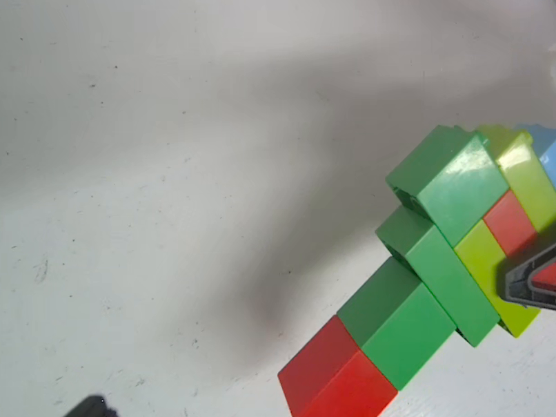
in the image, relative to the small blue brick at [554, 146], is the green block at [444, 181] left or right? left
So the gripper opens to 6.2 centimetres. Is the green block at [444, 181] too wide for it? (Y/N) N
